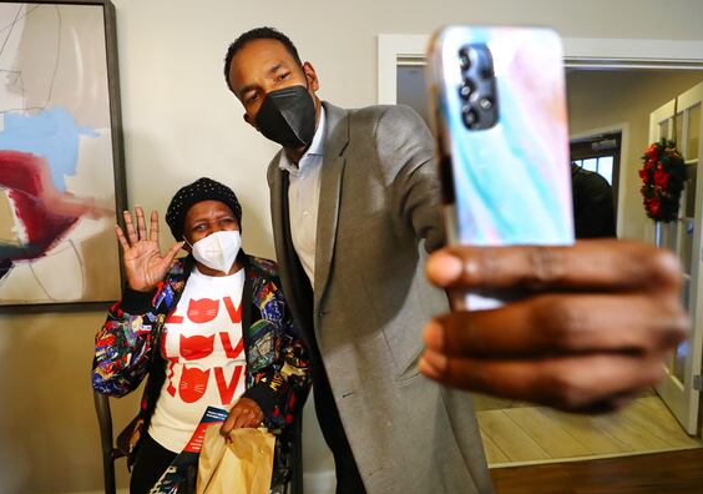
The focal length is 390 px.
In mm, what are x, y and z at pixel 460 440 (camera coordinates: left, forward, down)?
(-240, 873, 427)

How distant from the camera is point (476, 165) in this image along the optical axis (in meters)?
0.32

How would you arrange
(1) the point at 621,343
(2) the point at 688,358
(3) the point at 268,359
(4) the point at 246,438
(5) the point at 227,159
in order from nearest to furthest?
(1) the point at 621,343
(4) the point at 246,438
(3) the point at 268,359
(5) the point at 227,159
(2) the point at 688,358

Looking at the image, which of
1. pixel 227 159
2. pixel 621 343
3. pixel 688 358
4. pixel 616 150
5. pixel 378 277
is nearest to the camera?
pixel 621 343

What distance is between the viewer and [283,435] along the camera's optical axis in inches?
45.1

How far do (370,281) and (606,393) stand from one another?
0.50 m

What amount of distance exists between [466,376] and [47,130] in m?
1.74

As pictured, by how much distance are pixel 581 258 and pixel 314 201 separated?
726 mm

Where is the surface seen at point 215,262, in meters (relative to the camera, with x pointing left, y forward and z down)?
(0.42, 1.19, 0.05)

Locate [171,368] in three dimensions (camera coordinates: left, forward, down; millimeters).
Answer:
(547, 1191, 369)

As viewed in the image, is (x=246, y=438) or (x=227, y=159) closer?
(x=246, y=438)

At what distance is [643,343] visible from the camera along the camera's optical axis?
27 cm

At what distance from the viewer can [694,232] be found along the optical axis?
7.06 feet

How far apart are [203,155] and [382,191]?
1103mm

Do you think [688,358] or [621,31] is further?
[688,358]

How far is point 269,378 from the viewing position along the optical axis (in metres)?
1.16

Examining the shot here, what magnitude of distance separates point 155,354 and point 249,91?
2.68 ft

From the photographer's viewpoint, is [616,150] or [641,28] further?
[616,150]

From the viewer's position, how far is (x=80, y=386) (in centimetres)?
164

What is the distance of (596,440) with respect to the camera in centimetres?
223

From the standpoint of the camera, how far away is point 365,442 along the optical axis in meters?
0.81

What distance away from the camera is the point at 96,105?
1436 millimetres

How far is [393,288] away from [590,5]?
1670mm
